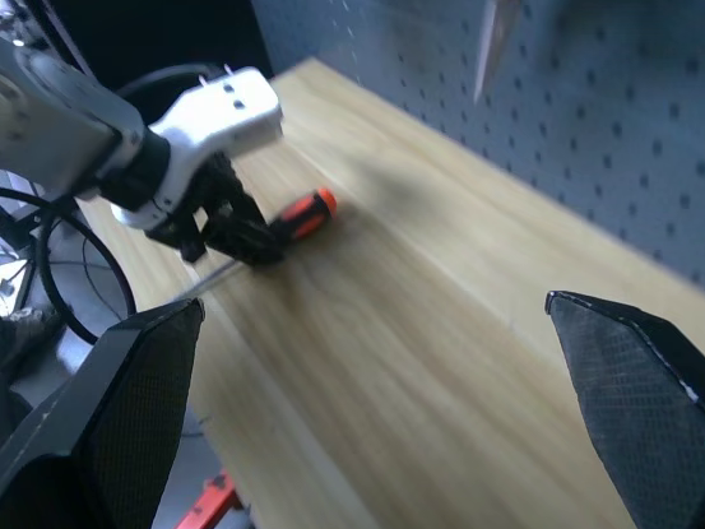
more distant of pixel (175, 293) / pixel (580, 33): pixel (175, 293)
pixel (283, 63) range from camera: 637 millimeters
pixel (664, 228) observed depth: 300 millimeters
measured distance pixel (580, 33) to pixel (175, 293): 318 millimeters
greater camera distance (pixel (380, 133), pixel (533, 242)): pixel (380, 133)
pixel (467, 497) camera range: 262 millimeters
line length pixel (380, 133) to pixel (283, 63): 256 millimeters
